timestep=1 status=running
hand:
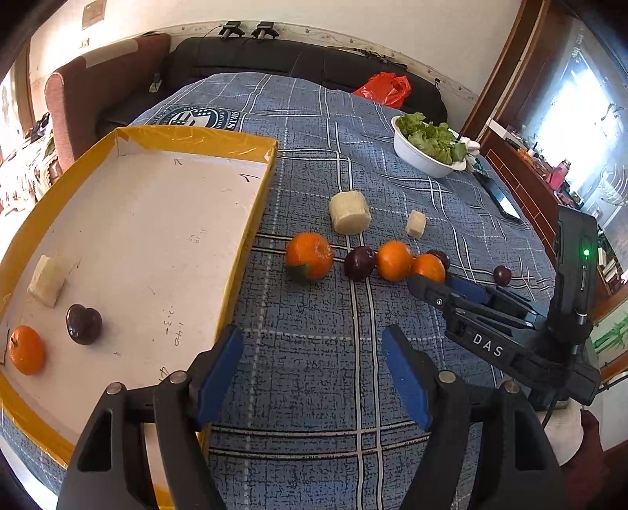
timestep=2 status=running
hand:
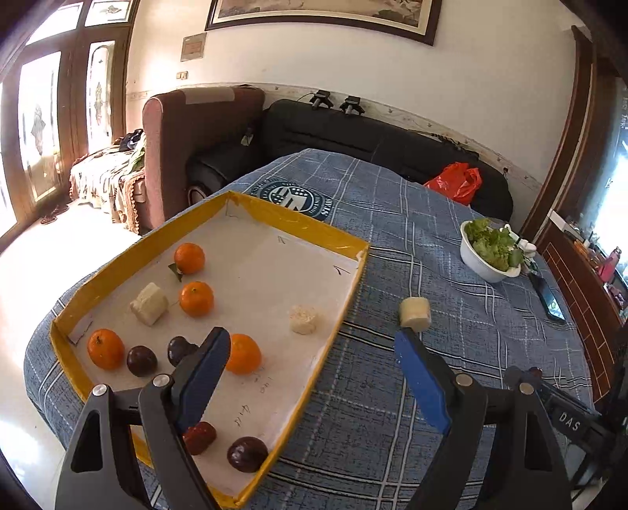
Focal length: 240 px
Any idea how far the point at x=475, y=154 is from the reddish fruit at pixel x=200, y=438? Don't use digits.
seventy-four inches

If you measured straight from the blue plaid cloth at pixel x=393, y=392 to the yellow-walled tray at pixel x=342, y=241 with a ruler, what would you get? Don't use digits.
eight inches

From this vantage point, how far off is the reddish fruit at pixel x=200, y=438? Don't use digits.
five inches

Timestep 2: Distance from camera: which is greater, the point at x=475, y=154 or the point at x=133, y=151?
the point at x=133, y=151

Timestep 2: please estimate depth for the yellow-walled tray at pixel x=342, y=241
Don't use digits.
thirteen inches

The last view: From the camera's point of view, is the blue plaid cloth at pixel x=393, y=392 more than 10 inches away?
no

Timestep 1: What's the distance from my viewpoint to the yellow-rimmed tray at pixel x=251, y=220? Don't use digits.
six inches

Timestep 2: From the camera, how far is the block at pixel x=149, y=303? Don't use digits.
seven inches

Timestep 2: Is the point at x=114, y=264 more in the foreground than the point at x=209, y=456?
no

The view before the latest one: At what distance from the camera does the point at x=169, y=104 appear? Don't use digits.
thirteen inches

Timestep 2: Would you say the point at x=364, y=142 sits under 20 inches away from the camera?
no

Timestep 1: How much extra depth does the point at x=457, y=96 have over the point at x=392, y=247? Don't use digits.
forty-one inches

